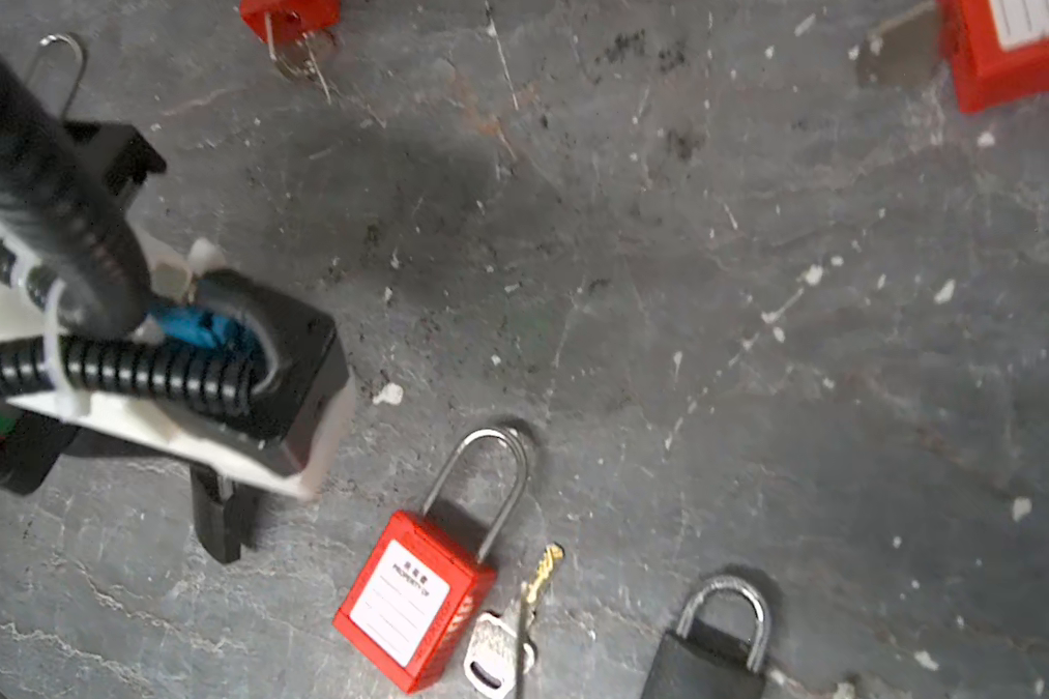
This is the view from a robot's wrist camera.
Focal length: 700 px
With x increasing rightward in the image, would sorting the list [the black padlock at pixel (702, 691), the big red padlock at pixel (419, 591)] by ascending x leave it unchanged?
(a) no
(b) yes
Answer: a
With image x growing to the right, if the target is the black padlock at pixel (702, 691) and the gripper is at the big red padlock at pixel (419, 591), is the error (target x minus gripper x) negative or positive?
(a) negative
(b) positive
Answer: b
